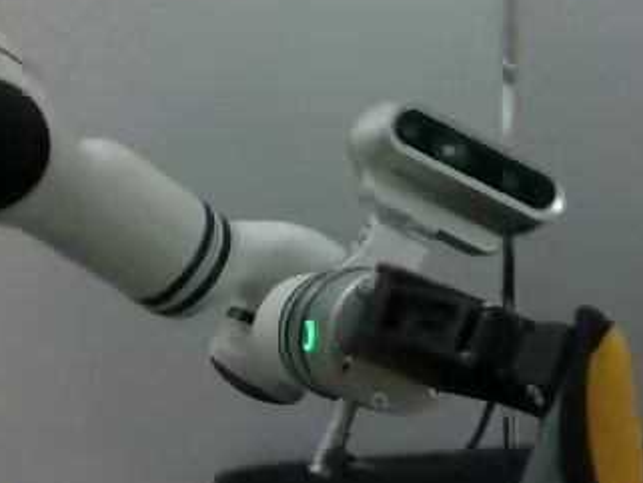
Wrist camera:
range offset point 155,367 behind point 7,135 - 38 cm
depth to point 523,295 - 80 cm
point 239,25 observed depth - 75 cm
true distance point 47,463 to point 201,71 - 29 cm
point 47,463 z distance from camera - 85 cm
